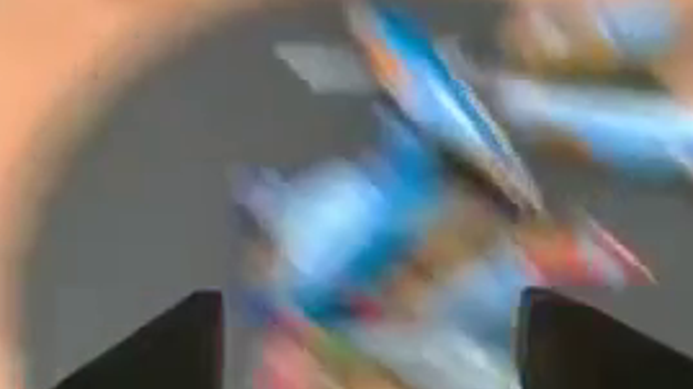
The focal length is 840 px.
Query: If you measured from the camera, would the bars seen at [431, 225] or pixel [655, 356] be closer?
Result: Pixel [655, 356] is closest.
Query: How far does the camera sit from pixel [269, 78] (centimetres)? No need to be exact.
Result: Somewhere near 45 centimetres.
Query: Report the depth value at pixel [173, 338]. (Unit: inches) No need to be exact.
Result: Roughly 3 inches from the viewpoint.
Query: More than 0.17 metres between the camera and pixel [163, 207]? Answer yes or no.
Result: yes
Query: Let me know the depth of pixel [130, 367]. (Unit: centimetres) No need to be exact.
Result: Its depth is about 8 centimetres.
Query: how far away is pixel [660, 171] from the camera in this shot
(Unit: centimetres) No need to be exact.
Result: Roughly 45 centimetres from the viewpoint.
